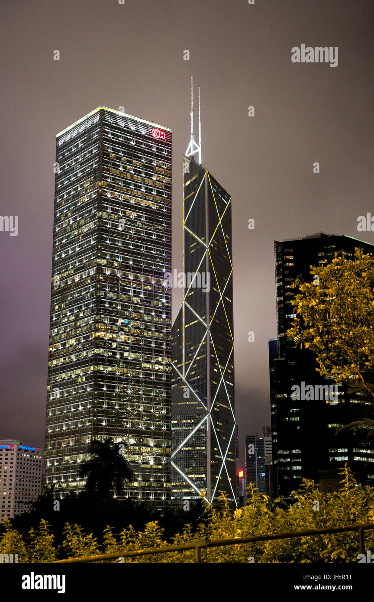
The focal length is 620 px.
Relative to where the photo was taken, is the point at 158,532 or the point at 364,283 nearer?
the point at 364,283

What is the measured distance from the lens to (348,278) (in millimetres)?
16406

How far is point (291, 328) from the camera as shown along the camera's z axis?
17.6 m

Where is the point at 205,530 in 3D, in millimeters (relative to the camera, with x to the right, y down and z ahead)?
(754, 9172, 24625)

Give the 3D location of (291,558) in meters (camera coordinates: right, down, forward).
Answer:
(2.43, 5.98, 14.29)

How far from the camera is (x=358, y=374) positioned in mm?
15789

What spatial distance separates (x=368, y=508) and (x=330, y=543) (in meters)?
3.51

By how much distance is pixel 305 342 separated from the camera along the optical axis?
695 inches

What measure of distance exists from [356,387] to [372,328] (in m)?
1.57

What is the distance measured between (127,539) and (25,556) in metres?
4.08

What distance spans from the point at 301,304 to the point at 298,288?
548mm

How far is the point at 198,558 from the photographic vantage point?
873 centimetres

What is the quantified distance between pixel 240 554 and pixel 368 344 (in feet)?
19.8

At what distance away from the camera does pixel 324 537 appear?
46.5 feet

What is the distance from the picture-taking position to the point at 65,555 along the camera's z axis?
46.3m

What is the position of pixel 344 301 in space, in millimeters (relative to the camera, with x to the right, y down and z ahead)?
(4151, 6, 16188)

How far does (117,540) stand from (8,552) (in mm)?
53069

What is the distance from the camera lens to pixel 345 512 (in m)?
15.8

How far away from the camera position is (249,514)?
687 inches

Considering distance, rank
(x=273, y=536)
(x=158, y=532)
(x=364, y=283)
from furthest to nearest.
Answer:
(x=158, y=532), (x=364, y=283), (x=273, y=536)
